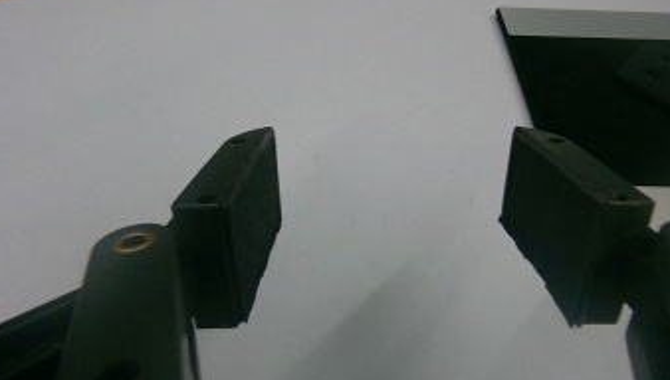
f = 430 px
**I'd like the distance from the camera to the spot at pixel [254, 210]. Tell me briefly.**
In camera coordinates, the spot at pixel [254, 210] has a depth of 8.6 centimeters.

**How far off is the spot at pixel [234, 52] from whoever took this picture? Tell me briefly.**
In this image, the depth of the spot at pixel [234, 52] is roughly 22.3 centimeters.

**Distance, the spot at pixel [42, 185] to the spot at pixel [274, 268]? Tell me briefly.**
Between the spot at pixel [42, 185] and the spot at pixel [274, 268], the distance is 9.6 centimeters.

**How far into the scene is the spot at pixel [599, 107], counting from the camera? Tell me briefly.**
Measured from the camera, the spot at pixel [599, 107] is 18.7 centimeters away.

